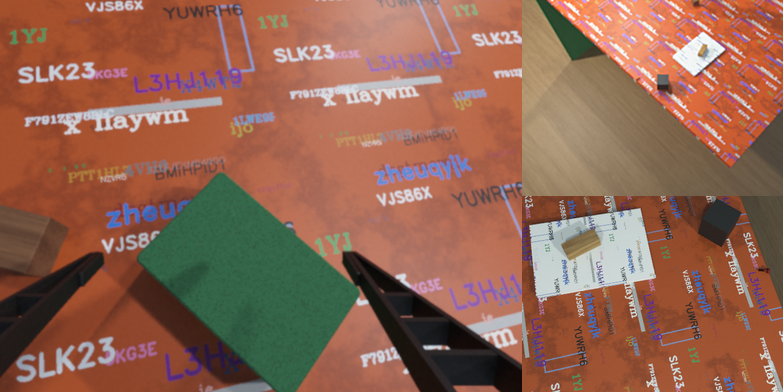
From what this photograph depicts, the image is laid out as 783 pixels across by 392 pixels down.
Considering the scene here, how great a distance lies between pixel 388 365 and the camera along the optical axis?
221 millimetres

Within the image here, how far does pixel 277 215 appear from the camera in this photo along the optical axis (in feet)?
0.777

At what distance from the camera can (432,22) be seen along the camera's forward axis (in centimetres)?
31.5

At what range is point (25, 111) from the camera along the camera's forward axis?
0.226 metres

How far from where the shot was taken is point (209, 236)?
18.4 cm

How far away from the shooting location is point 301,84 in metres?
0.271

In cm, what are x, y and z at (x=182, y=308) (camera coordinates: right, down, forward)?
(-4.8, 6.8, 20.9)

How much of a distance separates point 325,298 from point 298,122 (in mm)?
133

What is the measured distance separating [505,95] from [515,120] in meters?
0.025

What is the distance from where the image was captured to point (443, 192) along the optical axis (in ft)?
0.868

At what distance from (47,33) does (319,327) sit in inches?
10.92

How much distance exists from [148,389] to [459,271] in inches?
8.51

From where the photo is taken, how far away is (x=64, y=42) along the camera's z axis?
0.246 m

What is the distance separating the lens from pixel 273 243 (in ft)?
0.622

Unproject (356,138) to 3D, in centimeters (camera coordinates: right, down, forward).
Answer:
(7.3, -4.4, 26.5)

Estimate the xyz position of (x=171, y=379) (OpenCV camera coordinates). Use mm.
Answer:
(-51, 104, 198)
